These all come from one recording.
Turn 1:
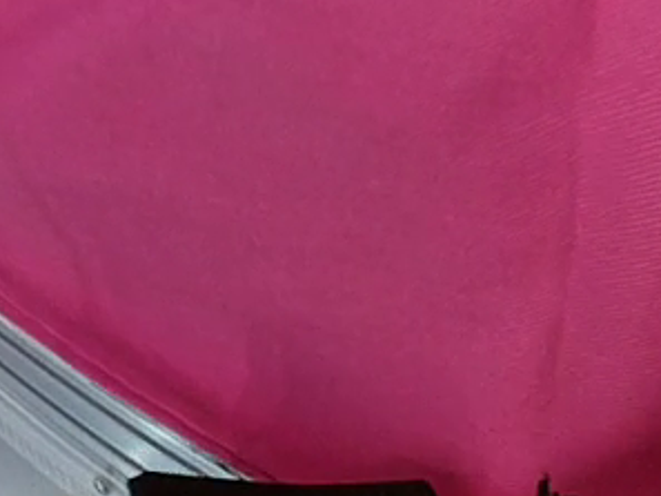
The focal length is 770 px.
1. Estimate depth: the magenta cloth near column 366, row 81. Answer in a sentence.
Judging by eye, the magenta cloth near column 366, row 81 is 6.5 in from the camera.
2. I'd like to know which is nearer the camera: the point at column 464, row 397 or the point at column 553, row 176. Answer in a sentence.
Between the point at column 464, row 397 and the point at column 553, row 176, the one closer to the camera is the point at column 553, row 176.
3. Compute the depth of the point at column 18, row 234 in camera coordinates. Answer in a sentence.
The point at column 18, row 234 lies at roughly 11.9 in from the camera.
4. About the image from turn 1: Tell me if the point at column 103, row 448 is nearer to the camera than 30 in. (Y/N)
Y
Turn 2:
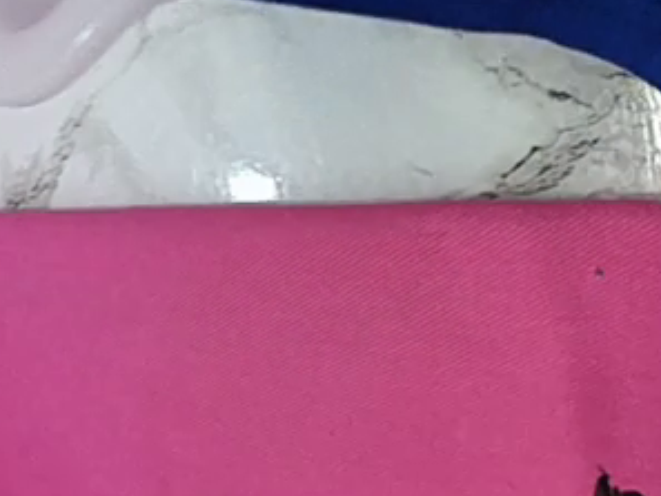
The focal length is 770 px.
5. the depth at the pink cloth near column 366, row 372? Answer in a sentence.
The z-distance from the camera to the pink cloth near column 366, row 372 is 8.2 in.
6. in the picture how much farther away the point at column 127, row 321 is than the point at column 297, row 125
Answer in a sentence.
The depth of the point at column 127, row 321 exceeds that of the point at column 297, row 125 by 1.6 in.
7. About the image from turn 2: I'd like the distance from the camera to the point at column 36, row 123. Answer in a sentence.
The distance from the camera to the point at column 36, row 123 is 11.8 in.
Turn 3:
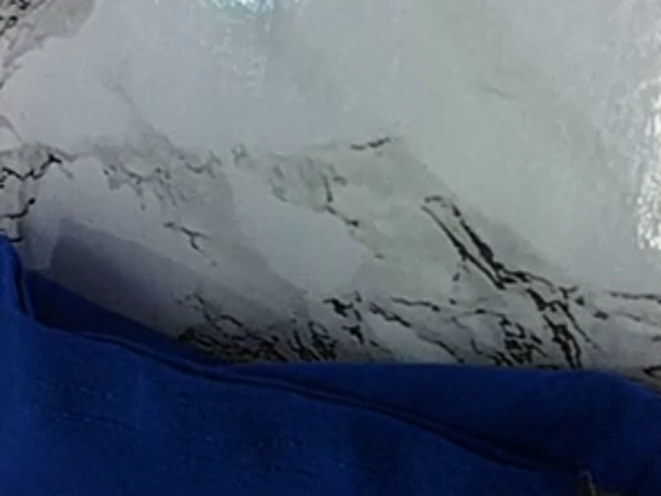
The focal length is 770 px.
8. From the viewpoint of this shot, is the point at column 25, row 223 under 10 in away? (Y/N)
Y
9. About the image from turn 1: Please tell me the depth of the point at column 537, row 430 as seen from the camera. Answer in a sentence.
Relative to the camera, the point at column 537, row 430 sits at a depth of 7.3 in.
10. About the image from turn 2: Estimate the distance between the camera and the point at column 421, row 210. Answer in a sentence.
The camera sees the point at column 421, row 210 at a depth of 7.7 in.
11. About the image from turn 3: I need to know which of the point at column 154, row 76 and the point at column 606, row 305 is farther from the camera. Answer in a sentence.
Between the point at column 154, row 76 and the point at column 606, row 305, the more distant from the lens is the point at column 154, row 76.
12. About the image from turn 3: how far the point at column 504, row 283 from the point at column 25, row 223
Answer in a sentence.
The vector from the point at column 504, row 283 to the point at column 25, row 223 has a length of 5.4 in.
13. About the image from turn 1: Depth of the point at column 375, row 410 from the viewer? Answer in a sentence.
The estimated depth of the point at column 375, row 410 from the camera is 8.6 in.
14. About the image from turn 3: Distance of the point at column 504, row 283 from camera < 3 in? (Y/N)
N
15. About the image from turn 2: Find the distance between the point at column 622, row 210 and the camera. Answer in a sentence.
The point at column 622, row 210 is at a depth of 6.5 in.
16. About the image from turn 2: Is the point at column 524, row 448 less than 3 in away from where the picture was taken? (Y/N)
N
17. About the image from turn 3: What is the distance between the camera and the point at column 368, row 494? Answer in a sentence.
Relative to the camera, the point at column 368, row 494 sits at a depth of 5.1 in.
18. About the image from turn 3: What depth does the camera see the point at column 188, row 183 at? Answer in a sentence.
Relative to the camera, the point at column 188, row 183 sits at a depth of 6.6 in.
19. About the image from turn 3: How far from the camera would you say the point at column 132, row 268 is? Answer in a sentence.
The distance between the lens and the point at column 132, row 268 is 7.2 in.
